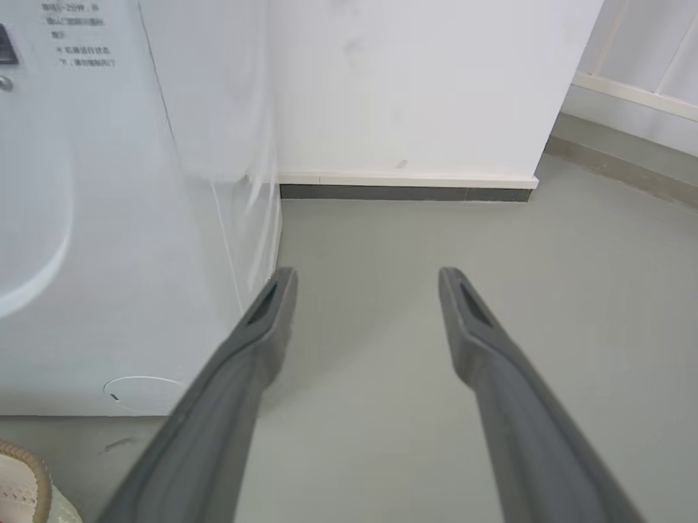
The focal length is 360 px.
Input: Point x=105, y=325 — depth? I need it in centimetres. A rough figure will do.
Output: It's about 36 cm away.
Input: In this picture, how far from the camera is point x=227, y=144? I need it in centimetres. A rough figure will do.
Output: 37 cm or so.
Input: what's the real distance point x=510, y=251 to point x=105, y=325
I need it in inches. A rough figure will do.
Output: Close to 31 in.
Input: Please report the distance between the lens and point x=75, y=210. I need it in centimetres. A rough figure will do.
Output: It's 26 cm away.
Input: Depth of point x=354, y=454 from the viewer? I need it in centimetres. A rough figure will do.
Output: It's 50 cm away.
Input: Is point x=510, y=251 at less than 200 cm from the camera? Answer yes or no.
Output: yes
